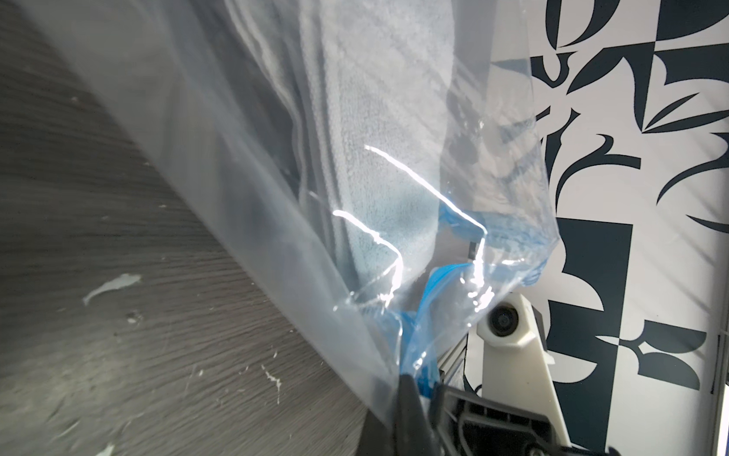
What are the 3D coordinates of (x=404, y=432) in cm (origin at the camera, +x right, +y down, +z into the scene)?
(1.0, 4.6, 6.9)

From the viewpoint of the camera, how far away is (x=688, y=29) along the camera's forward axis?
484 mm

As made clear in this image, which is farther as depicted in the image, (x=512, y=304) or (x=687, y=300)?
(x=687, y=300)

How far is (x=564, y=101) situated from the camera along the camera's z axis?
1.924ft

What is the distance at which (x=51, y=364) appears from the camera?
0.10 metres

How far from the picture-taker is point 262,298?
0.17 m

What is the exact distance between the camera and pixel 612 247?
1.743 feet

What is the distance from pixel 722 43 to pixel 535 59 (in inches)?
11.83

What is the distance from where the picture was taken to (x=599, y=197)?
1.794 feet

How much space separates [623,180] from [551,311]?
0.921ft

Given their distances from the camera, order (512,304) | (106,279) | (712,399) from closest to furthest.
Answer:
(106,279) → (512,304) → (712,399)

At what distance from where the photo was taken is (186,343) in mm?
133

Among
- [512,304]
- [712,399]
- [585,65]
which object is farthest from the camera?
[585,65]

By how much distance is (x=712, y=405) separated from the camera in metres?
0.45

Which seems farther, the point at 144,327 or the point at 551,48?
the point at 551,48

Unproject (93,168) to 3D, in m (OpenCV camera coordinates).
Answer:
(-0.087, -0.018, 0.103)

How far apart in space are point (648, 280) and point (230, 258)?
0.70 meters

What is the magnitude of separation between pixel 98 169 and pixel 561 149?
715 mm

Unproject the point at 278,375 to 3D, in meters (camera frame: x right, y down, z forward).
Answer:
(-0.051, 0.084, 0.181)

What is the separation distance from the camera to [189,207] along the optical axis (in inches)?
5.06

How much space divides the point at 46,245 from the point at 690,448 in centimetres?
83.8

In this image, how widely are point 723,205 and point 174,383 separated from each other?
774 mm
